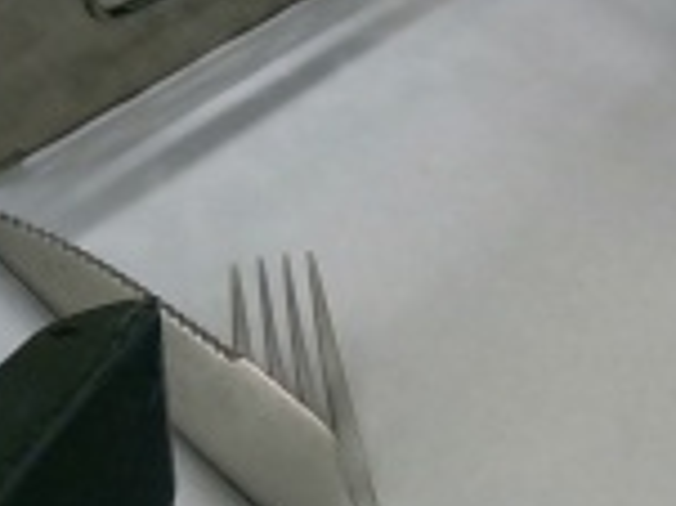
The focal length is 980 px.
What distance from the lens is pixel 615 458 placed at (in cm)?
21.2

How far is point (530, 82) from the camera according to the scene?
0.281 meters

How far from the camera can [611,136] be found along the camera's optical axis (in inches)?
10.80

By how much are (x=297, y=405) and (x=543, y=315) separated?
7.2cm

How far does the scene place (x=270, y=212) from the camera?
0.238 m

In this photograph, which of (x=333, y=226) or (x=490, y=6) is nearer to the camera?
(x=333, y=226)

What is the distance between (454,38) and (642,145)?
0.208 feet

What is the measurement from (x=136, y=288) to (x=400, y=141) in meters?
0.087

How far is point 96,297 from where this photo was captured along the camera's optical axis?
205 mm

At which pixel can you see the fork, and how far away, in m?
(342, 423), 0.208 m

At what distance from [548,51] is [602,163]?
0.146 feet

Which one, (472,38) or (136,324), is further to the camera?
(472,38)

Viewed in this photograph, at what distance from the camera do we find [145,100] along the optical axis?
0.252 m

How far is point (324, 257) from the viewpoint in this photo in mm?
233

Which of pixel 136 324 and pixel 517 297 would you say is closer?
pixel 136 324

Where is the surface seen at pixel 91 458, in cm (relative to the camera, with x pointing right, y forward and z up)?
(-2.0, 8.2, -1.7)

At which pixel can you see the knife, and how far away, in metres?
(243, 418), 0.193 metres

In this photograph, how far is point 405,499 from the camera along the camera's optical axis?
20.0cm

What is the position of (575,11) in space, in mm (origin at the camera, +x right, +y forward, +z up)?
(76, 304, 77)
